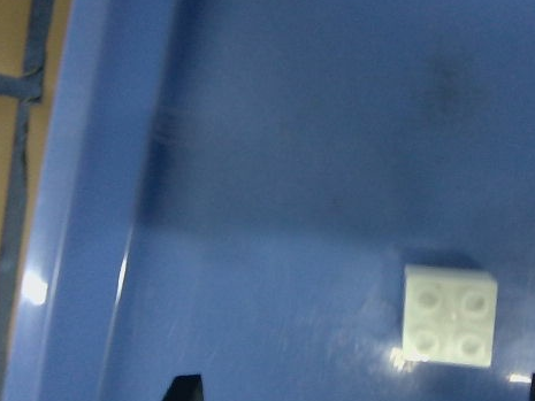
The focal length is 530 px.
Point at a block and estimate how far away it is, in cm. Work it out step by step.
Pixel: (448, 302)
Opposite edges: (404, 312), (494, 320)
Apparent size = √((494 - 404)² + (320 - 312)²) = 90 px
Actual size ≈ 3.6 cm
Depth = focal length · actual size / apparent size = 530 · 3.6 / 90 = 21.2 cm
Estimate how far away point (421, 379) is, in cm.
23.9
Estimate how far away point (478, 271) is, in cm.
23.0
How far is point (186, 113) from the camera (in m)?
0.234
